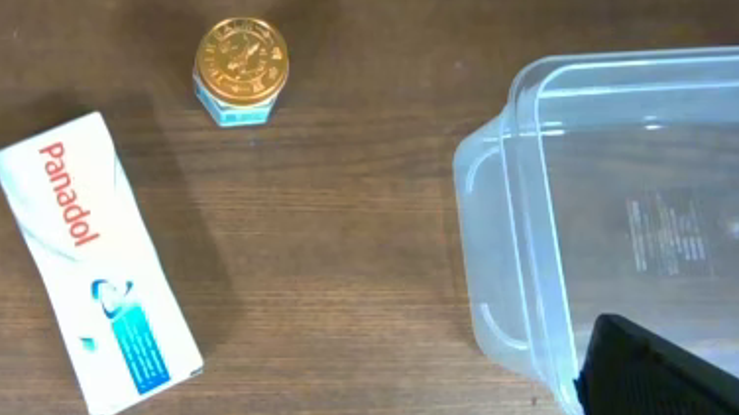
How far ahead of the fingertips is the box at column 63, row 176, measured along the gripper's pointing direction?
Around 6.6 inches forward.
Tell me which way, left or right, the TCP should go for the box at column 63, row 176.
I'd say left.
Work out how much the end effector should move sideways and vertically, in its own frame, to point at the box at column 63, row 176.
Aligning the claw with the box at column 63, row 176 in the gripper's frame takes 3.7 inches left and 2.7 inches down.
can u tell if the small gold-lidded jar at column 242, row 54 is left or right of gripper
For the small gold-lidded jar at column 242, row 54, it's left.
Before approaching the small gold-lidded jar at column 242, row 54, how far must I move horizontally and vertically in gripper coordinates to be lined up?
It's 0.7 inches left and 0.8 inches down in the gripper's frame.
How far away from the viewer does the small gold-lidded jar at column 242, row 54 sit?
The depth is 10.8 inches.
